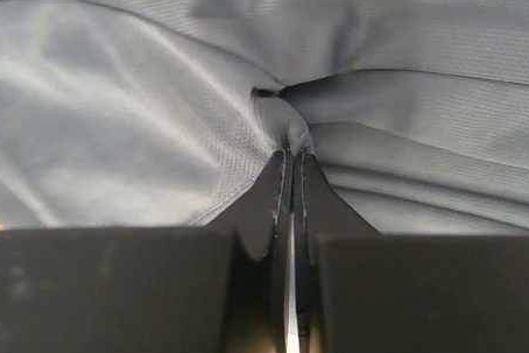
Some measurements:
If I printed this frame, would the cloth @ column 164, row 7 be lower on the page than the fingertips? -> no
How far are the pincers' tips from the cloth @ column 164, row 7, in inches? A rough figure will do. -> 3 inches
